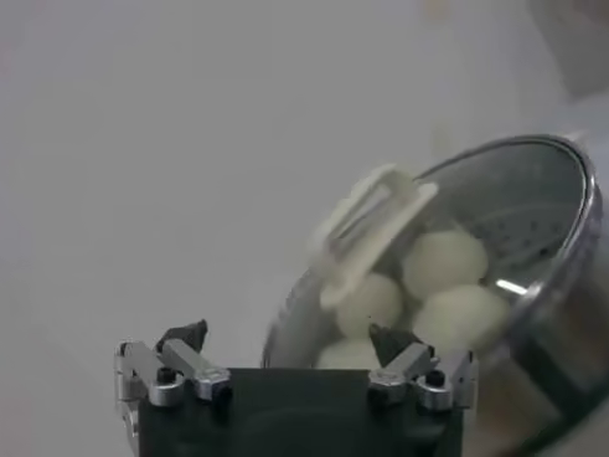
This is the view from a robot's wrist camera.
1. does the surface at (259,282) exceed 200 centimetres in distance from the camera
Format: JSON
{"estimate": false}
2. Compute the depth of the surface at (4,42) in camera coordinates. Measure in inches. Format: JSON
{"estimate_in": 20.4}
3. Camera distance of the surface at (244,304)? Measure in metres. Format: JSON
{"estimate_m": 0.641}
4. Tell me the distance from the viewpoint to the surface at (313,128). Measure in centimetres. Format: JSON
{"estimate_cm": 67.1}
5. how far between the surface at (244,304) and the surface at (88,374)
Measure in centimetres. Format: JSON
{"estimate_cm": 24.9}
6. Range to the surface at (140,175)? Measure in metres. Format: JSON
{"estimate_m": 0.581}
